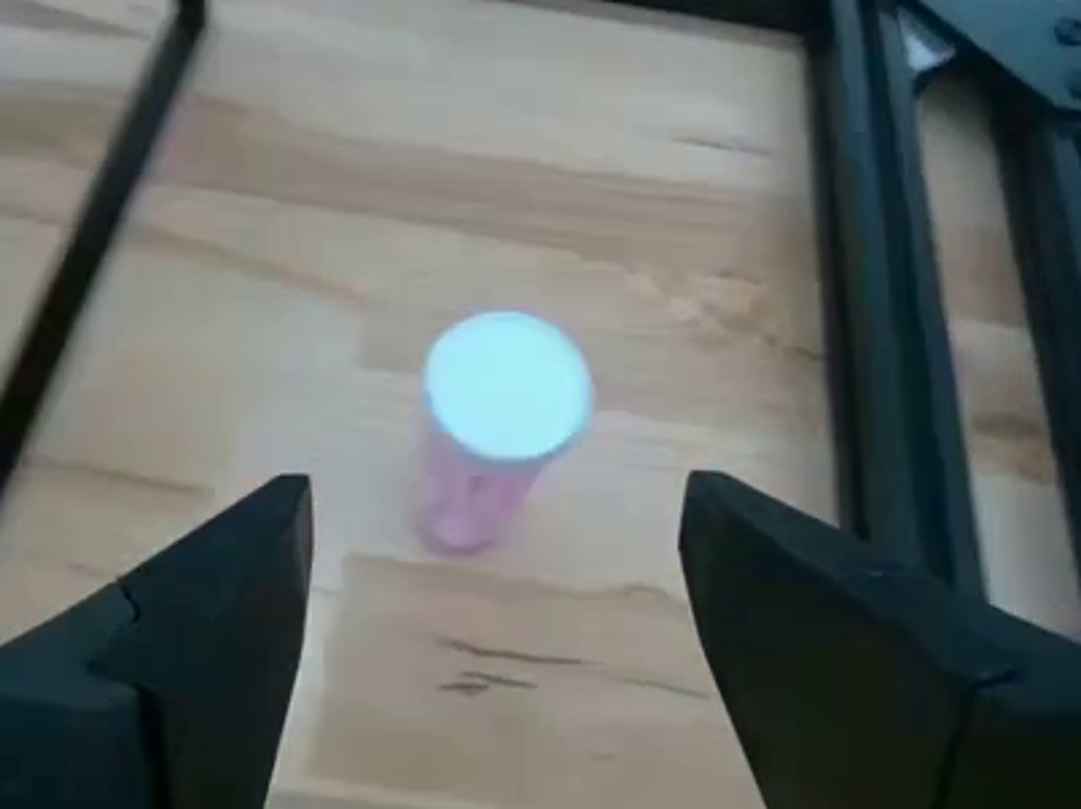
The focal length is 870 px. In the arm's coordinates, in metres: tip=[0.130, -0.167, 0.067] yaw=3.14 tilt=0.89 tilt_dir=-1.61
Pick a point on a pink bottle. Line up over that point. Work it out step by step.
Pink bottle: pixel (490, 423)
Going straight down, the gripper lands at: (456, 640)
Gap right in the picture ≈ 0.001 m
Gap up in the picture ≈ 0.020 m
Picture right, in the arm's axes = (cos(yaw), sin(yaw)) = (cos(3.14), sin(3.14)) = (-1.000, 0.002)
Picture up, in the arm's axes = (-sin(yaw), cos(yaw)) = (-0.002, -1.000)
Move = gap right × picture right + gap up × picture up = 0.001 × (-1.000, 0.002) + 0.020 × (-0.002, -1.000) = (-0.001, -0.020) m
New position = tip + move = (0.130, -0.167) + (-0.001, -0.020) = (0.129, -0.187) m
Length of the move = √((-0.001)² + (-0.020)²) = 0.02002 m
Already lined up (within 0.02 m)? 0.02002 ≥ 0.02, so no
